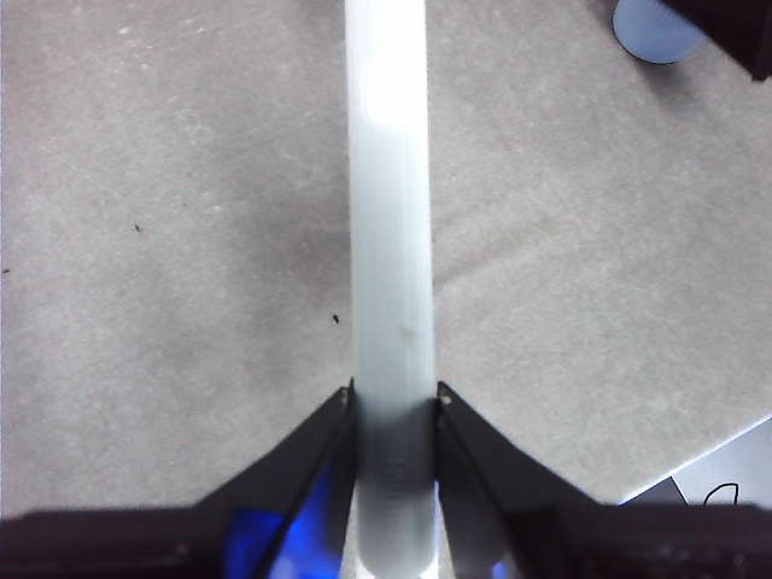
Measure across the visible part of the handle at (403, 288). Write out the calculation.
True size ≈ 1.7 cm
Edge pixels: (351, 290), (432, 288)
Size in pixels = √((432 - 351)² + (290 - 288)²) = 81 px
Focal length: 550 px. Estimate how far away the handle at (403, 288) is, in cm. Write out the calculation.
Distance = focal length · true size / size in pixels = 550 · 1.7 / 81 = 11.5 cm
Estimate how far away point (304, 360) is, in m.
0.302
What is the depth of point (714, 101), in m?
0.362
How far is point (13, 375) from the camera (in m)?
0.292
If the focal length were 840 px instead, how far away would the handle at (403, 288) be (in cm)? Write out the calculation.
Distance = focal length · true size / size in pixels = 840 · 1.7 / 81 = 17.6 cm
